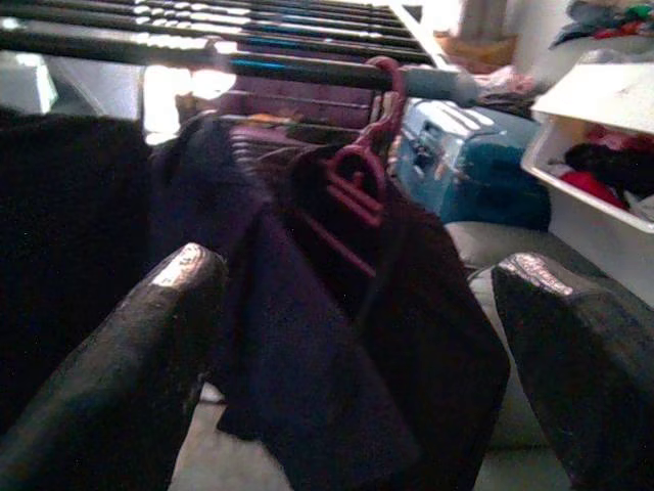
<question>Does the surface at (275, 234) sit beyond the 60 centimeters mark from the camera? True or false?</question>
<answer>false</answer>
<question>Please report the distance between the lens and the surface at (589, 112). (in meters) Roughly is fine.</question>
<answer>0.63 meters</answer>
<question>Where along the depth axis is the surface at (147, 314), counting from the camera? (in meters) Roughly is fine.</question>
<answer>0.07 meters</answer>
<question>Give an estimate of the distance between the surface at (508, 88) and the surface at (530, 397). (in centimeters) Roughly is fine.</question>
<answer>129 centimeters</answer>
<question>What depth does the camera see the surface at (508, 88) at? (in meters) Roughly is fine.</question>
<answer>1.18 meters</answer>
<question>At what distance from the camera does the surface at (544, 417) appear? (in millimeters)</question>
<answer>81 millimeters</answer>
